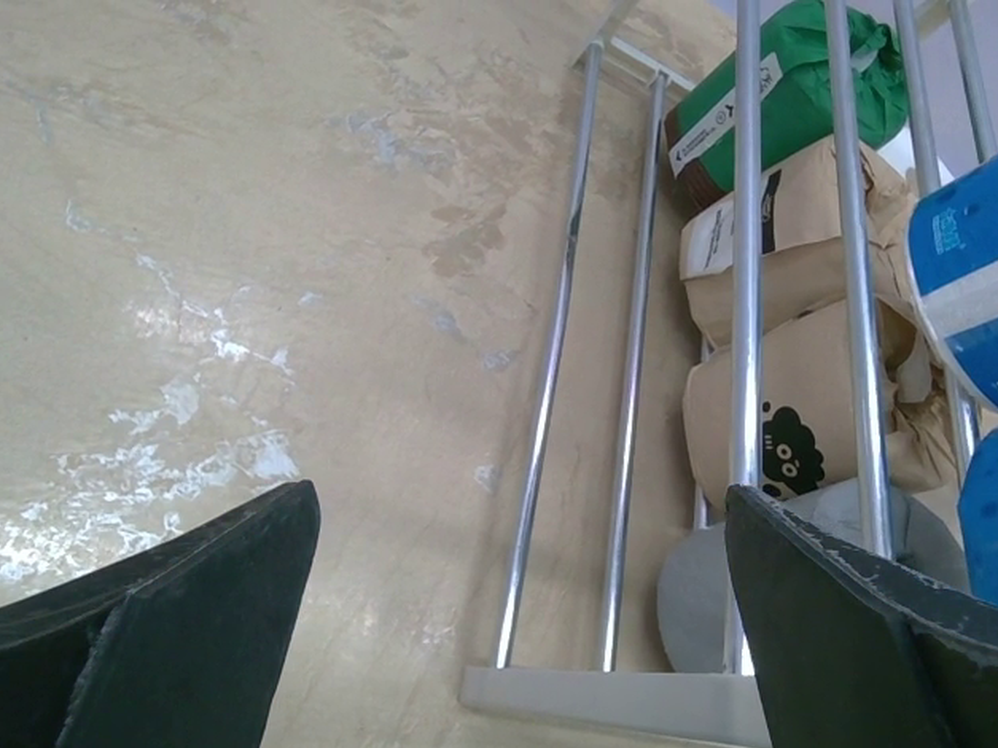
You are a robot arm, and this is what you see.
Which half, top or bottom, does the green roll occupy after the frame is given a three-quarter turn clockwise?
top
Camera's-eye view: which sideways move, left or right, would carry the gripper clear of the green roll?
left
